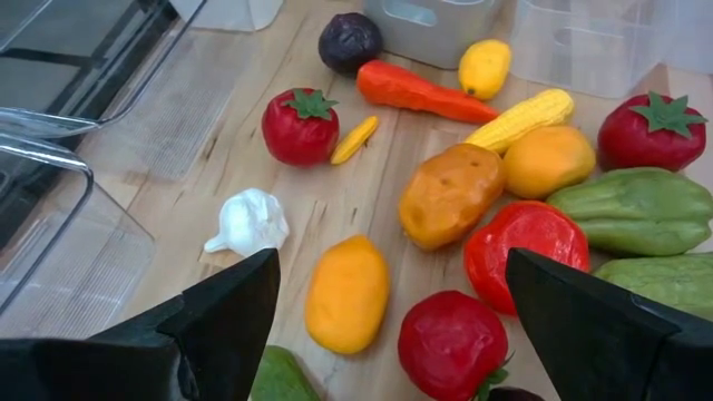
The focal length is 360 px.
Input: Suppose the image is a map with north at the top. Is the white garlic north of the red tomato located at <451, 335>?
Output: yes
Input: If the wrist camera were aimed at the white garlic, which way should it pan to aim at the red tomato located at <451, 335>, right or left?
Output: right
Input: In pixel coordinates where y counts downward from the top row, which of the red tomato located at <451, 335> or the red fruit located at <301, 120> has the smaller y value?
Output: the red fruit
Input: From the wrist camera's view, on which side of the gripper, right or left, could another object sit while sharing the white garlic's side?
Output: left
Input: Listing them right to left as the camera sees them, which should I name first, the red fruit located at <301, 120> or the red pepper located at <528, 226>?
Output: the red pepper
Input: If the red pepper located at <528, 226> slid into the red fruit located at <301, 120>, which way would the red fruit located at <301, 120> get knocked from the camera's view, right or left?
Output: left
